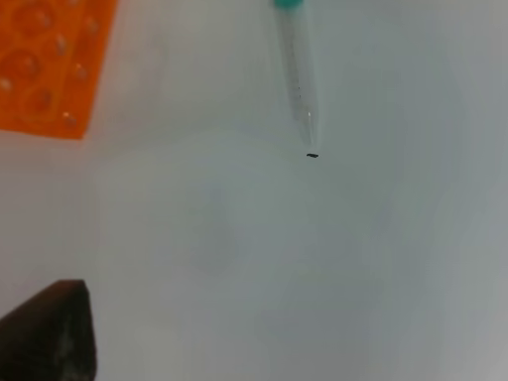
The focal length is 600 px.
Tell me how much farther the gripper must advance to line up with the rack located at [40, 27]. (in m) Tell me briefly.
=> 0.29 m or so.
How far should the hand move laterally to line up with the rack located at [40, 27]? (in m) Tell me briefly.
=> Best guess: 0.17 m left.
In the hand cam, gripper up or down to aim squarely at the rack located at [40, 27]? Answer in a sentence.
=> That's a move up.
